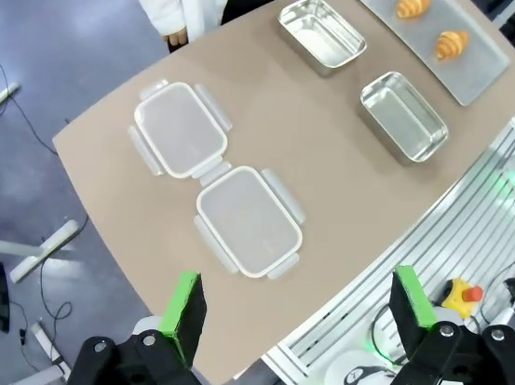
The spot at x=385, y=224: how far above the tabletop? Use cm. 0.0
